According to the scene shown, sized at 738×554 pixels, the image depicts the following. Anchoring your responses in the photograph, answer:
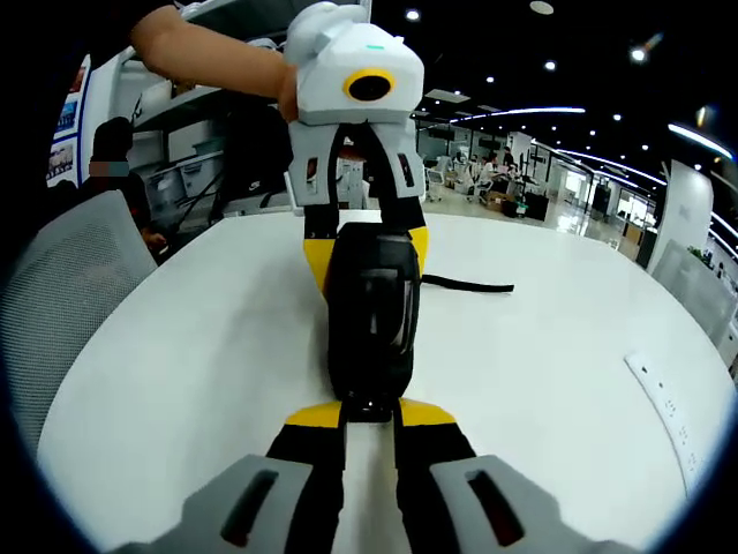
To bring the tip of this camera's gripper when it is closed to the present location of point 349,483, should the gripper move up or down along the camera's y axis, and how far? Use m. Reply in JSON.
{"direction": "down", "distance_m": 0.032}

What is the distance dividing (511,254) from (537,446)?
0.31 metres

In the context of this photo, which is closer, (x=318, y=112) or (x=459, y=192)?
(x=318, y=112)

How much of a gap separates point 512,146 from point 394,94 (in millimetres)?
6287

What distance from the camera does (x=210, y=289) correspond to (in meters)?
0.22

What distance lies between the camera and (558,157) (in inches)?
156.83

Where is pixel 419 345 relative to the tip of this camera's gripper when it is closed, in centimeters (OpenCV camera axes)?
(2.9, -1.8, 4.7)

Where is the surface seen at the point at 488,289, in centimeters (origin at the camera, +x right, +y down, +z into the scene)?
(12.0, 0.4, 23.8)

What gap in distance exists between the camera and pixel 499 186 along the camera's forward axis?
12.850 ft

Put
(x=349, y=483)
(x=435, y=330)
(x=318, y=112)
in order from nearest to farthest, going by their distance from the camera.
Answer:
(x=349, y=483)
(x=318, y=112)
(x=435, y=330)

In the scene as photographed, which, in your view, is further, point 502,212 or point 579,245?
point 502,212

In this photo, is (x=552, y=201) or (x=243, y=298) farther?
(x=552, y=201)

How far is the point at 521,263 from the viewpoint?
0.31 m

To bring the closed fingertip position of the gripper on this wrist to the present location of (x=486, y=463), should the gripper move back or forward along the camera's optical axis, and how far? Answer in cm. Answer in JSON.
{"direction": "back", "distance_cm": 7.4}

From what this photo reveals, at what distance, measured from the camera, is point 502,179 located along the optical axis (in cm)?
384.7

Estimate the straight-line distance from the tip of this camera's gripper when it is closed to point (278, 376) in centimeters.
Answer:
6.7

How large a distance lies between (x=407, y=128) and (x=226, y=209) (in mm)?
967

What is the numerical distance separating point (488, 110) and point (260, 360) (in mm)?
6443

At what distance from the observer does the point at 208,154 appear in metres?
0.94

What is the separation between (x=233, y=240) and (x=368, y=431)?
1.131ft

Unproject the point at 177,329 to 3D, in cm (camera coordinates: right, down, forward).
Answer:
(-17.5, 3.9, 16.2)

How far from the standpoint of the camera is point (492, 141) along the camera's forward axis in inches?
185.21

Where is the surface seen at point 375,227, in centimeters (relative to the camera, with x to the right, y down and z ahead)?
(0.1, -3.1, 12.8)

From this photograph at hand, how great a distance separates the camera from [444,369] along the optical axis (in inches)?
6.02

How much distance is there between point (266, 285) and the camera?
23.2 cm

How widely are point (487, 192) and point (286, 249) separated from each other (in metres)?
4.69

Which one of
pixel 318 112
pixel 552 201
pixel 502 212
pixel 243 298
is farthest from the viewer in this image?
pixel 552 201
